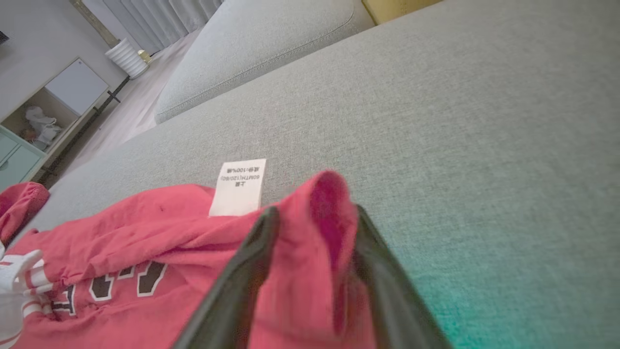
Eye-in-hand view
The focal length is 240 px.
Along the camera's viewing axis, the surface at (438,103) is 162 mm out.
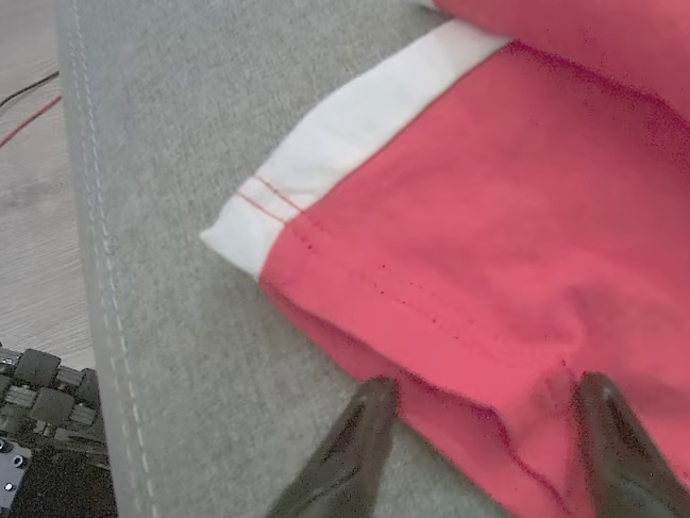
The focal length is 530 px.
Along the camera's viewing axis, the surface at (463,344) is 96 mm out.
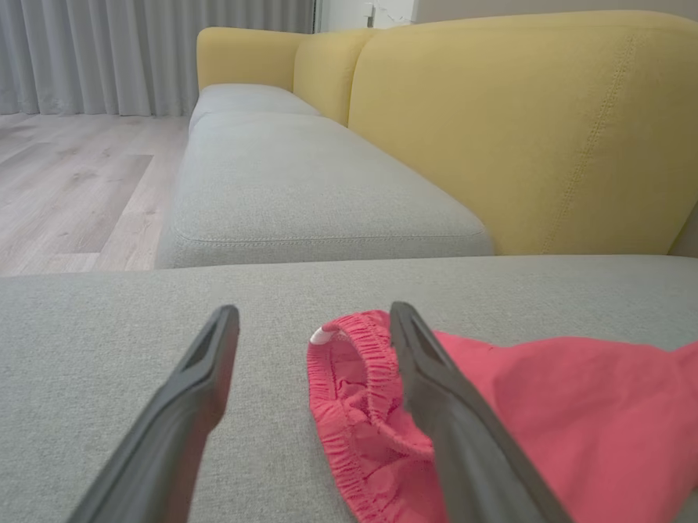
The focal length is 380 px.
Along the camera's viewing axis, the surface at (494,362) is 216 mm out.
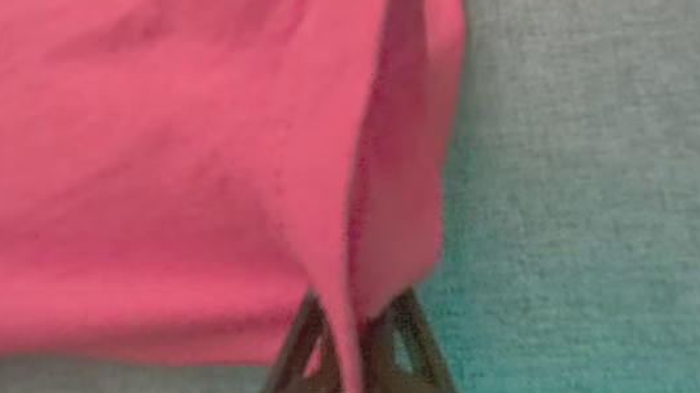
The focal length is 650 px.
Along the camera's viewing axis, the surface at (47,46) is 153 mm out.
